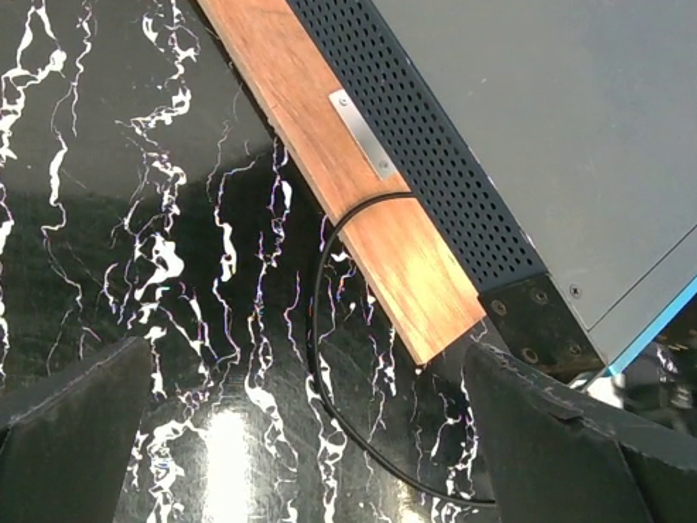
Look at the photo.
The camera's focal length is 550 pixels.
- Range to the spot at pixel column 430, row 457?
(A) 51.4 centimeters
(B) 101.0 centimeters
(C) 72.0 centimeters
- A
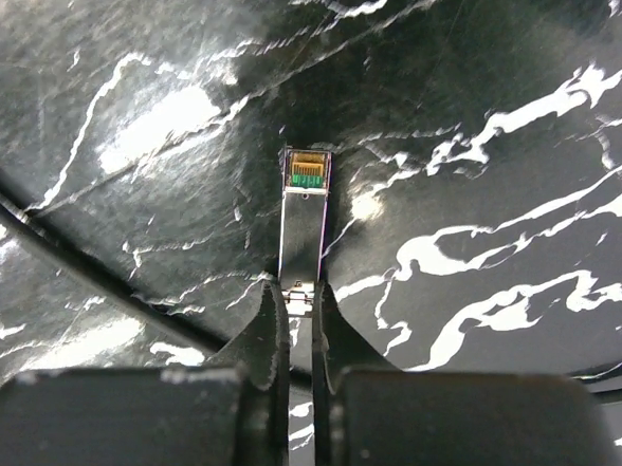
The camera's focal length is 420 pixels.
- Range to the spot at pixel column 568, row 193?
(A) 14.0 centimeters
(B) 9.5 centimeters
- A
